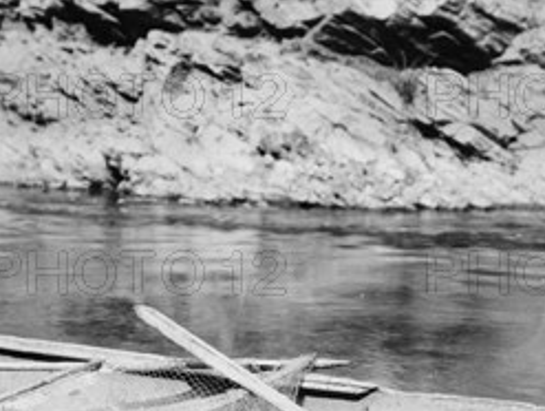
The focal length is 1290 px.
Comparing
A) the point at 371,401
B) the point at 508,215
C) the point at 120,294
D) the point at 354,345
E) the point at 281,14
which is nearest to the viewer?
the point at 371,401

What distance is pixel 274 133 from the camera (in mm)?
22435

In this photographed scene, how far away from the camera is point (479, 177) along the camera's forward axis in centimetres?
2247

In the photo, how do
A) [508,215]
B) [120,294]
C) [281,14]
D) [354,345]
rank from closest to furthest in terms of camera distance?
[354,345] → [120,294] → [508,215] → [281,14]

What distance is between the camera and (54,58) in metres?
25.7

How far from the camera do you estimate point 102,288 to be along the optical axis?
534 inches

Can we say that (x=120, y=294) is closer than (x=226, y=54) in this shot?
Yes

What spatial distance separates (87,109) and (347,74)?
5.04m

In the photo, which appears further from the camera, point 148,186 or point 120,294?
point 148,186

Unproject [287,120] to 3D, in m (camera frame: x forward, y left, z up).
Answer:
(22.47, -0.26, 1.48)

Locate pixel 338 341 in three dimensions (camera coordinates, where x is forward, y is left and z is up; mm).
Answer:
(11159, -569, -1172)

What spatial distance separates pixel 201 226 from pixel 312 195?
10.9 feet

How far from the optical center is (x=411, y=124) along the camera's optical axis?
23435mm

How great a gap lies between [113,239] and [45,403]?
9864 mm

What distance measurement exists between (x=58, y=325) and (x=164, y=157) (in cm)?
1137

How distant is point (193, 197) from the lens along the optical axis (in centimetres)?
2205

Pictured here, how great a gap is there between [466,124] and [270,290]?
34.7 ft

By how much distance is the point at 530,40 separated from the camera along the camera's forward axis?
80.4ft

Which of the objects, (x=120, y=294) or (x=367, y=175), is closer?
(x=120, y=294)

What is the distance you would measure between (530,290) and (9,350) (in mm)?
7158

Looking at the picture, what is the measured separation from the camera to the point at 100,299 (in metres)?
12.9

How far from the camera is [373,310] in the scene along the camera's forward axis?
41.7 ft

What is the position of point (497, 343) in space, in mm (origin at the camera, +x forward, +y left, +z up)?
(11133, -1921, -1180)
